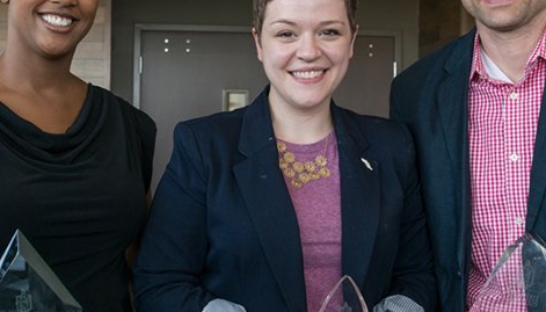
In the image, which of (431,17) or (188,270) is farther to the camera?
(431,17)

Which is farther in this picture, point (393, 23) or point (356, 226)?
point (393, 23)

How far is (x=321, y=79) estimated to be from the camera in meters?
1.57

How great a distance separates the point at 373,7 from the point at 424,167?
6482 millimetres

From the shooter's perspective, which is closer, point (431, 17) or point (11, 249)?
point (11, 249)

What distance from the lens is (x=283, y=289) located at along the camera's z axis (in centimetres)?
151

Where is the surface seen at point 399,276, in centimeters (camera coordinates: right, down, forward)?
(25, 24, 170)

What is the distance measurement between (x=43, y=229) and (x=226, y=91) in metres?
6.58

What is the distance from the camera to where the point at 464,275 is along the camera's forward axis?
169cm

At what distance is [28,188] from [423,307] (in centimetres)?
77

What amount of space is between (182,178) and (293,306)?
1.04 feet

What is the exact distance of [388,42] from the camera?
26.7 feet

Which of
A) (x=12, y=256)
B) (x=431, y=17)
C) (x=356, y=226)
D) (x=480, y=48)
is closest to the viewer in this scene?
(x=12, y=256)

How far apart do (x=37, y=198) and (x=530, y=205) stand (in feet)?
3.05

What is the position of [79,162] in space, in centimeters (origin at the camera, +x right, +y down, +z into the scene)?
(-35, 1, 154)

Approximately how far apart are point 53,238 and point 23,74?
0.33 metres

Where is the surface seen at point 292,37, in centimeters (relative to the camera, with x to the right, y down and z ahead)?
(4, -22, 155)

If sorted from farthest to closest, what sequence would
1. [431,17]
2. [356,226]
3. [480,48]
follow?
[431,17]
[480,48]
[356,226]

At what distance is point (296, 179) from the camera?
1613 mm

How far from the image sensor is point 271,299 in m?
1.52

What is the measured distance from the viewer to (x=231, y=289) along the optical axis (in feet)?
5.14

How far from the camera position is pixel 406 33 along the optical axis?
8107 mm

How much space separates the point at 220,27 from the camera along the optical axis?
788 centimetres
